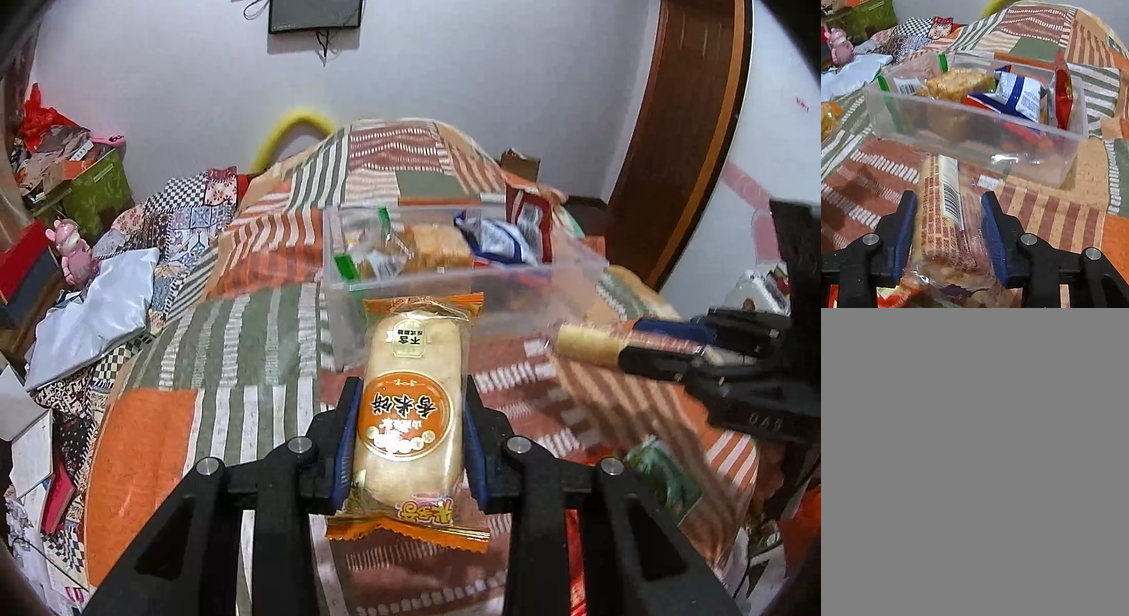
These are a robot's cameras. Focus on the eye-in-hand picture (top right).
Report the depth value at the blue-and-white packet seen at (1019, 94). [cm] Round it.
Approx. 23 centimetres
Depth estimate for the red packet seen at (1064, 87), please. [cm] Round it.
Approx. 22 centimetres
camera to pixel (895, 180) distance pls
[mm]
Approx. 236 millimetres
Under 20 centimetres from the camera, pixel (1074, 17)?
No
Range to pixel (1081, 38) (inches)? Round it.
Approx. 18 inches
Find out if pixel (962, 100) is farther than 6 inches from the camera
Yes
